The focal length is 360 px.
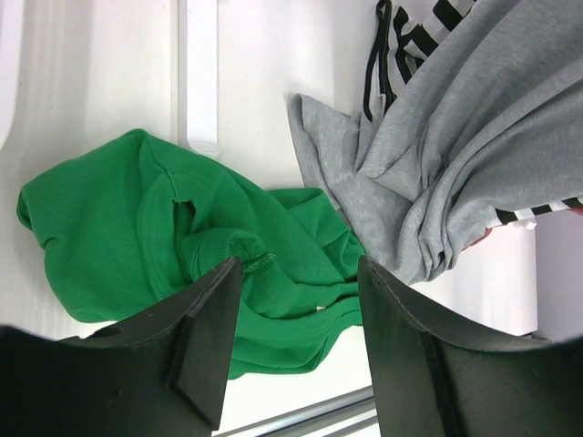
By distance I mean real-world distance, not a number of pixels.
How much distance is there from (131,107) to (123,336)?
11.11 inches

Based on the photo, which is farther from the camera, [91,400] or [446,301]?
[446,301]

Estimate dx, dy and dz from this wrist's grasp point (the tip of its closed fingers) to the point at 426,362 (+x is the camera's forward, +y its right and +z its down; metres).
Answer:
(-0.082, 0.024, 0.008)

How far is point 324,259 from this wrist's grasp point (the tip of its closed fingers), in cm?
21.2

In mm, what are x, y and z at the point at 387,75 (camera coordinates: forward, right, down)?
(474, 123, -193)

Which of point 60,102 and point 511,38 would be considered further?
point 511,38

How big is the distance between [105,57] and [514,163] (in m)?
0.392

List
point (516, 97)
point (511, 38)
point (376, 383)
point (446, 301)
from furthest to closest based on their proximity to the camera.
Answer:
point (446, 301)
point (516, 97)
point (511, 38)
point (376, 383)

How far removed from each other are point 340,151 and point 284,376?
10.16 inches

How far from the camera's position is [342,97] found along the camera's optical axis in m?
0.437

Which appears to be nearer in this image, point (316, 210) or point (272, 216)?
point (272, 216)

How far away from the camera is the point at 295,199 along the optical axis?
362 mm

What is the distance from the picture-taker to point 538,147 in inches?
13.34

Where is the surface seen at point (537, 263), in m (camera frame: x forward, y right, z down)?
(0.733, 0.503, 0.093)

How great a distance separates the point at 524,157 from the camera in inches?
13.75

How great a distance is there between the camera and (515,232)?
0.668m

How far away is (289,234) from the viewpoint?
0.337 meters

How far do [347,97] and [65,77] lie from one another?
0.979 feet

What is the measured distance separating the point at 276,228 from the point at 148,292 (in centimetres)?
12.3

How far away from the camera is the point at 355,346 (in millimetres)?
435

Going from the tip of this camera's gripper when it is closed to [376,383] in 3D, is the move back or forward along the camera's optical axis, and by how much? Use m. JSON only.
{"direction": "back", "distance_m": 0.036}

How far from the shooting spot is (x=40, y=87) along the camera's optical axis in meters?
0.267

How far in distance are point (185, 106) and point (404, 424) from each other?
0.299m

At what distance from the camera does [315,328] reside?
35.0 centimetres

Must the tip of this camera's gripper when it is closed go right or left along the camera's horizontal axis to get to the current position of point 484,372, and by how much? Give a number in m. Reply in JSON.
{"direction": "right", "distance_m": 0.025}

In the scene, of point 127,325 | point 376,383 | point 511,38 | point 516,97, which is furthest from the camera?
point 516,97

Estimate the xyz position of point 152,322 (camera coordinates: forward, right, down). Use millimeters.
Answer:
(80, -33, 24)
